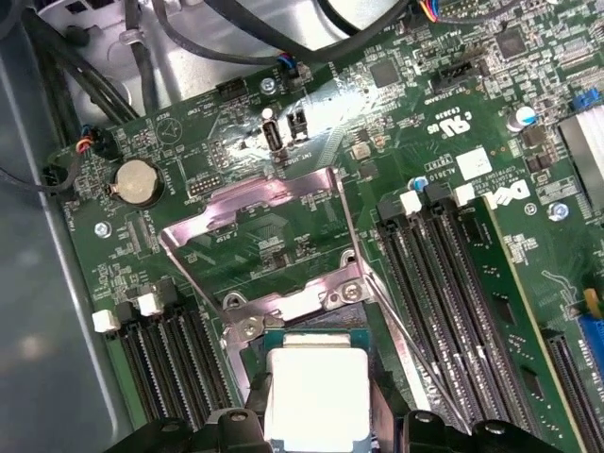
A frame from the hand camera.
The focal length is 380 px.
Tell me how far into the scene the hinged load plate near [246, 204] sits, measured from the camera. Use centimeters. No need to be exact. 12 cm
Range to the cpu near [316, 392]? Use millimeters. 149 mm
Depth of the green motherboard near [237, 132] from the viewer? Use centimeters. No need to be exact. 17 cm
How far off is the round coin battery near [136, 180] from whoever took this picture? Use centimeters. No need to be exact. 17 cm
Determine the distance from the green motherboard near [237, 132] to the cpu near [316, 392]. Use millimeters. 117 mm
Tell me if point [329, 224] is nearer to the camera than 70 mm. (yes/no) no
